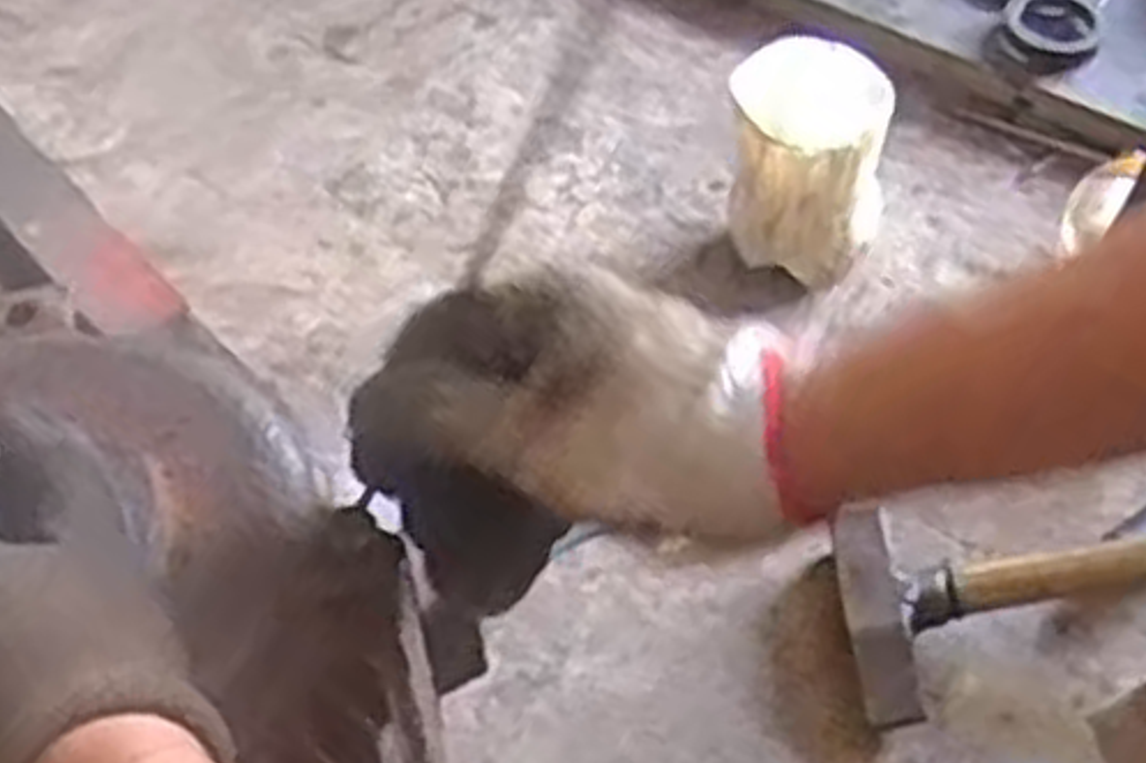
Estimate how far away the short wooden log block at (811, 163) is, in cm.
93.3
